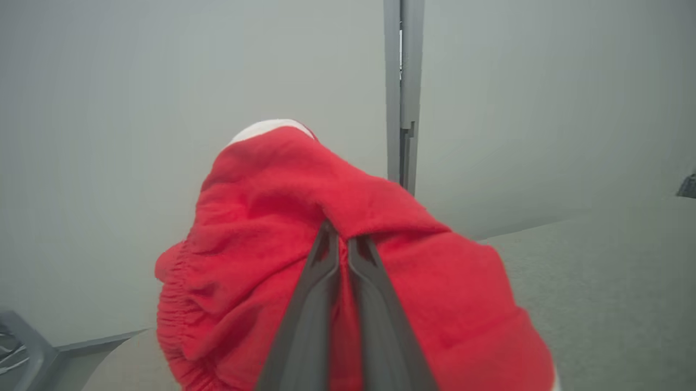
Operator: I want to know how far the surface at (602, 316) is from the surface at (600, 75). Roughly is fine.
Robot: About 0.52 metres.
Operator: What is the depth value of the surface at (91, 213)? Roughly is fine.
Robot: Maybe 0.48 metres.
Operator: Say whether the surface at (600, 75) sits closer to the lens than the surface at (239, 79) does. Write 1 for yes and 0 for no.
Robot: 0
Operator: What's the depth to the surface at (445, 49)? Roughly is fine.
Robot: 0.45 metres from the camera.
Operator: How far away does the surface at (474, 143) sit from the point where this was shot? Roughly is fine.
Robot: I'd say 0.55 metres.
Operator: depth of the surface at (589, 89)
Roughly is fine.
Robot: I'd say 0.54 metres.
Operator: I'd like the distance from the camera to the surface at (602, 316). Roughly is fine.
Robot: Depth: 0.29 metres.
